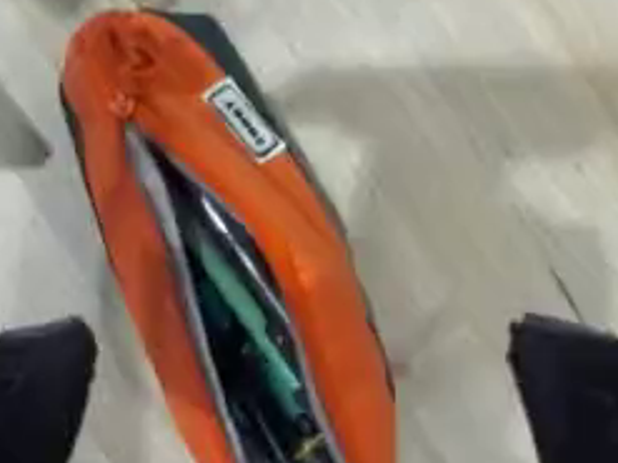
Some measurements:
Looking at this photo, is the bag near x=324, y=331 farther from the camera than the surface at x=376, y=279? no
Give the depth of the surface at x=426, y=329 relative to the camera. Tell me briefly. Looks like 42.7 cm.
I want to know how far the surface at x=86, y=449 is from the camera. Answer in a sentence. It's 43.9 cm away.
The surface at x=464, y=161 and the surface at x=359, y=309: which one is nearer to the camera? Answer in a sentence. The surface at x=359, y=309 is closest.
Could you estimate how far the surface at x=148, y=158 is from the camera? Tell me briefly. About 32.3 cm.
